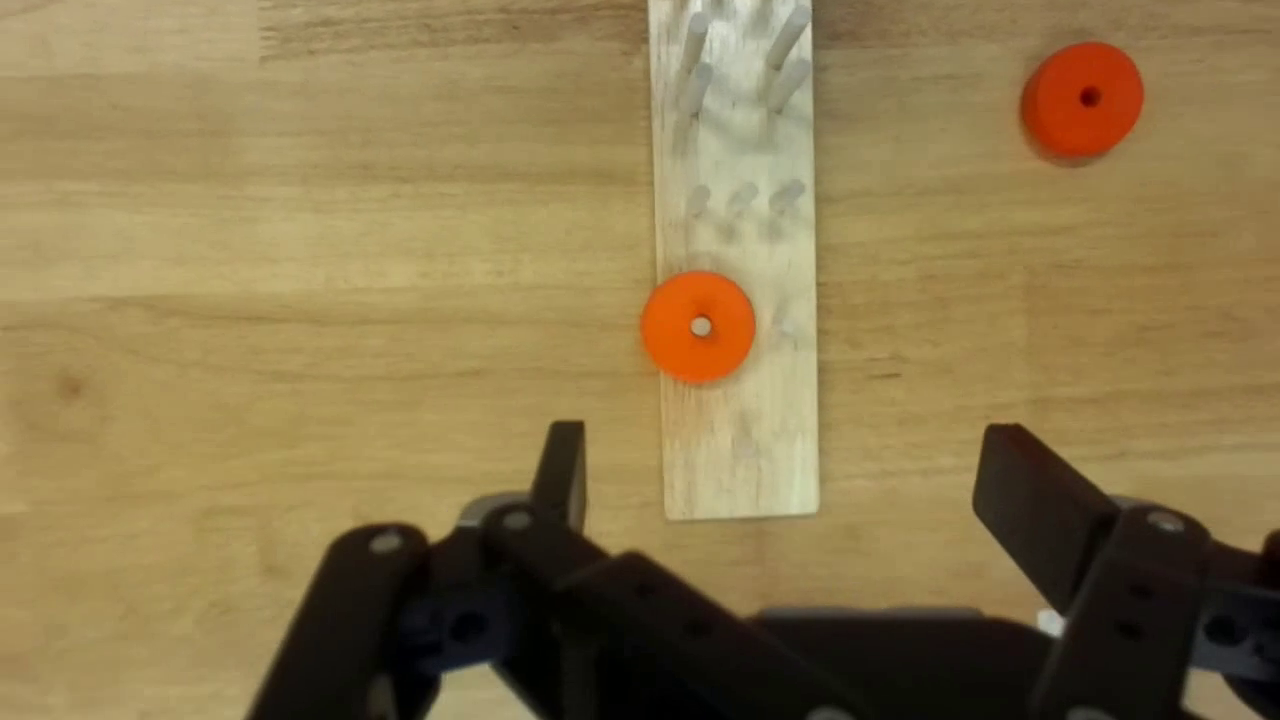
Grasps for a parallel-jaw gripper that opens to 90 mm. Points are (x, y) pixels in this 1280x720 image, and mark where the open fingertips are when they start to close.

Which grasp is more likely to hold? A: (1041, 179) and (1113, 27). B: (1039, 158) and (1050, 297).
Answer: A

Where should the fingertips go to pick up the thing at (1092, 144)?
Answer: [[1045, 23], [1107, 182]]

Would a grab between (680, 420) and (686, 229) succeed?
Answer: Yes

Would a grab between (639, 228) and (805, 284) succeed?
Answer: No

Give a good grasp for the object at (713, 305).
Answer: [[616, 298], [781, 354]]

